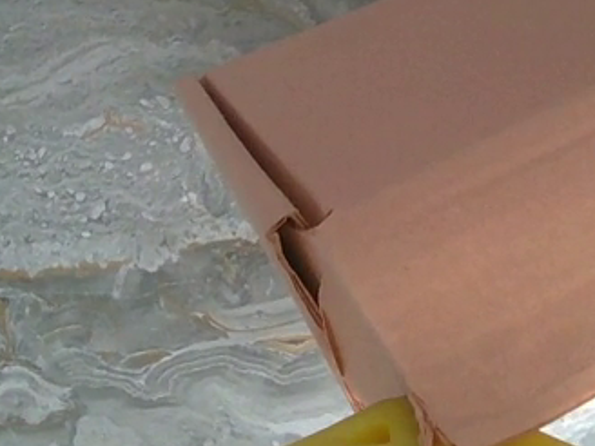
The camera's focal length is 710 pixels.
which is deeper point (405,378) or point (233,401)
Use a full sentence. Out of point (405,378) and point (233,401), the one further from the camera is point (233,401).
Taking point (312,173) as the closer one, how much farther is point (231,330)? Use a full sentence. The depth of point (231,330) exceeds that of point (312,173) by 16 centimeters.
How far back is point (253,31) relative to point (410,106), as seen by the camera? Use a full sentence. From the camera, point (253,31) is more distant than point (410,106) by 14 centimeters.
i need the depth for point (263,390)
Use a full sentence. Point (263,390) is at a depth of 27 centimeters.
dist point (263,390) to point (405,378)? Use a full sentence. The straight-line distance between point (263,390) and point (405,378) is 20 centimeters.
